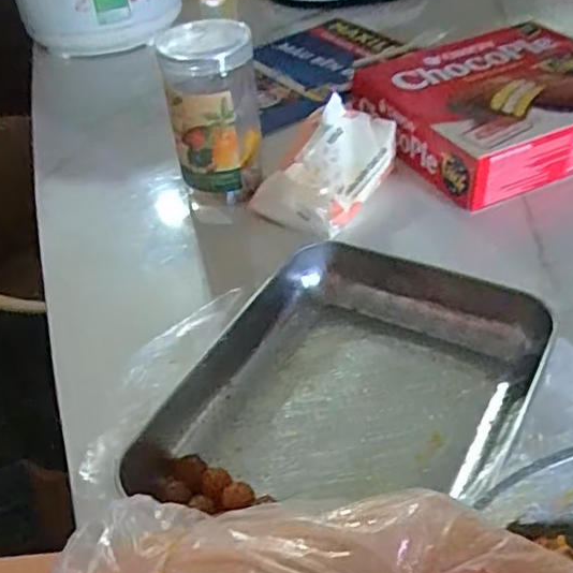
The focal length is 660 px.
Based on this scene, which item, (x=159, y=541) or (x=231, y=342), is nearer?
(x=159, y=541)

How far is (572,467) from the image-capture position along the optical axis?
1.084ft

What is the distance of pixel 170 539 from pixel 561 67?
2.092ft

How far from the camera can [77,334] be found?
2.165 ft

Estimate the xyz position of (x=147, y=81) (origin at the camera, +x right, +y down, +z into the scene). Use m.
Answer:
(-0.210, -0.309, 0.999)

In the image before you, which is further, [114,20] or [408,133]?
[114,20]

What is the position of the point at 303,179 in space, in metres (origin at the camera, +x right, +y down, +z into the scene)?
(0.014, -0.094, 0.591)

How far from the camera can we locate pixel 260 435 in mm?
446

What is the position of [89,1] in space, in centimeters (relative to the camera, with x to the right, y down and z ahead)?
(-27.1, -39.2, 91.2)

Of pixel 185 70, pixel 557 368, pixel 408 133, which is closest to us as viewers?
pixel 557 368

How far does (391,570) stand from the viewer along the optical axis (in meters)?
0.203

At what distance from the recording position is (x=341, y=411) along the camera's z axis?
0.450 metres

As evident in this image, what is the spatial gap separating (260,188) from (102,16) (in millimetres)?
482

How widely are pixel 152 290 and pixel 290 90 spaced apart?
1.074 feet

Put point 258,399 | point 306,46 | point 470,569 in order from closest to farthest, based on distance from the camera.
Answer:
point 470,569 → point 258,399 → point 306,46

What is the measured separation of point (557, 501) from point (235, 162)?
413mm

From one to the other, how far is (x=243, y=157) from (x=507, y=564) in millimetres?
494

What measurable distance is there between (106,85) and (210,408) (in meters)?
0.735

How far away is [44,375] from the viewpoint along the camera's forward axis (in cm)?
67.0

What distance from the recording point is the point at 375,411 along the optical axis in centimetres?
45.0

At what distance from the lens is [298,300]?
51.4 centimetres

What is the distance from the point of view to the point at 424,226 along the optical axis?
0.596 m

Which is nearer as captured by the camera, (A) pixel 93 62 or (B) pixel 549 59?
(B) pixel 549 59
